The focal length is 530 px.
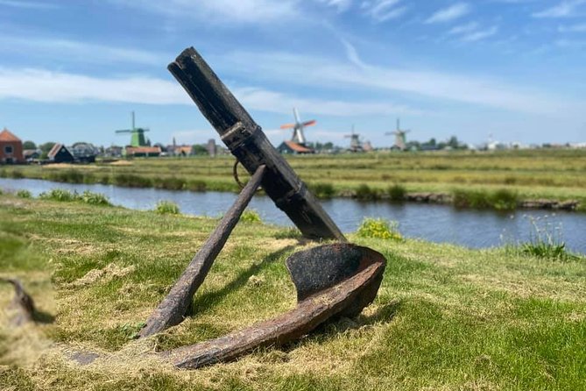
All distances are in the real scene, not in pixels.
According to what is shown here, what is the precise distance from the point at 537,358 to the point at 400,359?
3.95ft

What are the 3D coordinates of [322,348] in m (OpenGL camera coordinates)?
(0.27, -1.41, -4.88)

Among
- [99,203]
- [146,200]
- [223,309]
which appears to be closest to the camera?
[223,309]

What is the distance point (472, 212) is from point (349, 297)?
29.5 m

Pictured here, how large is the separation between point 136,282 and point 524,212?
30.7 metres

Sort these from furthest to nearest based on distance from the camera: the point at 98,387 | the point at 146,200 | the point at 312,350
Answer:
the point at 146,200 → the point at 312,350 → the point at 98,387

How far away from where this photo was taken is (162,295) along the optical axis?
623 centimetres

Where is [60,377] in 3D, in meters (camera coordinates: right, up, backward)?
(-1.70, -1.33, -3.86)

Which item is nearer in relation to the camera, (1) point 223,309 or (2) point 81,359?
(2) point 81,359

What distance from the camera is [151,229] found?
1073 centimetres

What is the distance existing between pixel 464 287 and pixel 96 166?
816 cm

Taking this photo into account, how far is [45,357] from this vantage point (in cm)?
411

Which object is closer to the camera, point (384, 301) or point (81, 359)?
point (81, 359)

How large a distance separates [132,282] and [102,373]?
266cm

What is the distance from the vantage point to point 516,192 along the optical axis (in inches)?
1427

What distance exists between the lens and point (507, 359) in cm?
461

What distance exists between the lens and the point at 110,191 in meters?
43.8

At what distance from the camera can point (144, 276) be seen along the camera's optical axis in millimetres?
6715

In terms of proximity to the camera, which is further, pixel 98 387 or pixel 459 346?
pixel 459 346

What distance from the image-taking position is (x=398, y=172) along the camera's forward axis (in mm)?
58375

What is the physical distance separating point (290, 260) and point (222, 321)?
3.78ft

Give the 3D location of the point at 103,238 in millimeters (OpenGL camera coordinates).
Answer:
(-3229, -740, -9023)

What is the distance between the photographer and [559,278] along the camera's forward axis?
8109 millimetres
